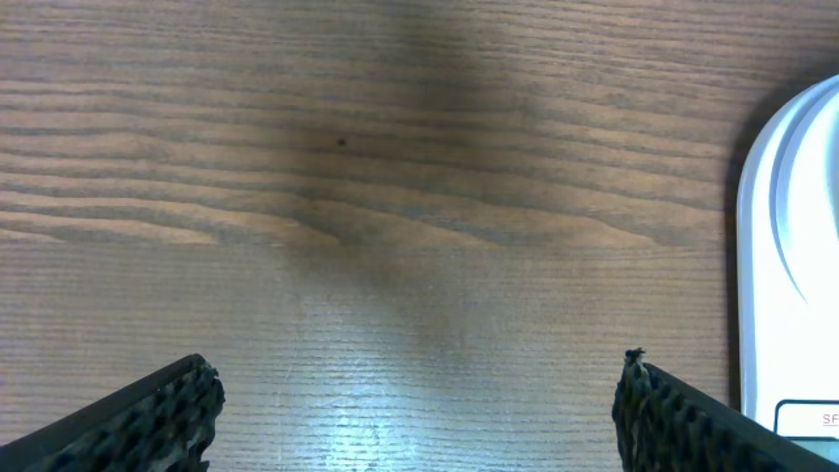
### Do you need to move left to be aligned with the white digital scale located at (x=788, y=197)? Return a boolean.
false

### Let me know the depth of the white digital scale. (in centimetres)
19.3 cm

### How far above or below the gripper's pointing line does the white digital scale sit in the in-hand camera in centimetres?
0.3 cm up

